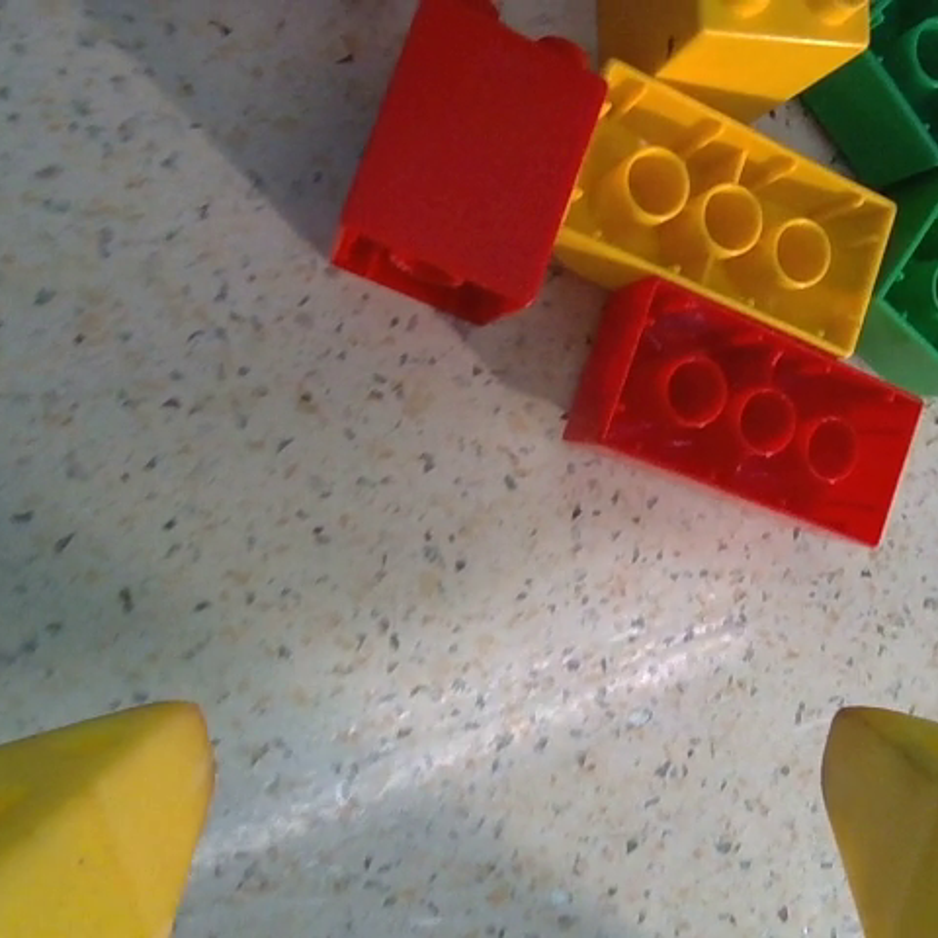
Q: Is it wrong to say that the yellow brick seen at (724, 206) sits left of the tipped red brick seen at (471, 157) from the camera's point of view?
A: yes
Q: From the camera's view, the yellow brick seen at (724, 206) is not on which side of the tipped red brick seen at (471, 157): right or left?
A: left
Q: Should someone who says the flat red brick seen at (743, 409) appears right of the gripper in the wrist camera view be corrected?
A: no
